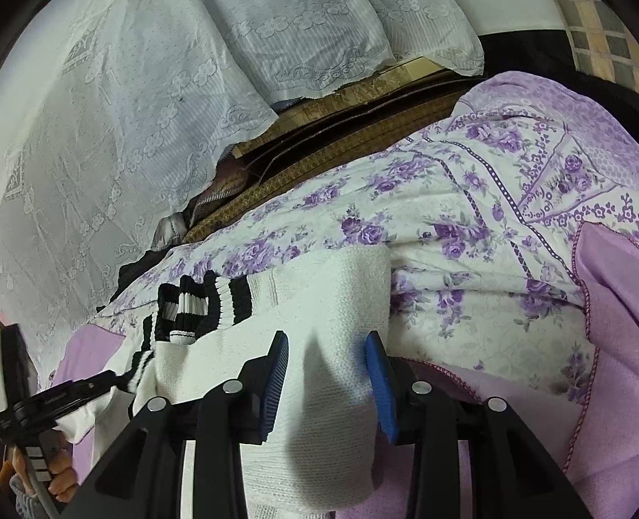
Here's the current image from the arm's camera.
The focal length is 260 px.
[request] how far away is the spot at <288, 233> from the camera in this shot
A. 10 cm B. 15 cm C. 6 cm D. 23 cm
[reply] D
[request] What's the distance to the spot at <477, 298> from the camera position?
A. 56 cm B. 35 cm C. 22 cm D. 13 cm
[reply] D
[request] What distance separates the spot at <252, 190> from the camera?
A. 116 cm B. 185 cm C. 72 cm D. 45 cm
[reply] D
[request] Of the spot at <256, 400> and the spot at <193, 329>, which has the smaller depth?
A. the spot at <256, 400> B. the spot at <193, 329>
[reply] A
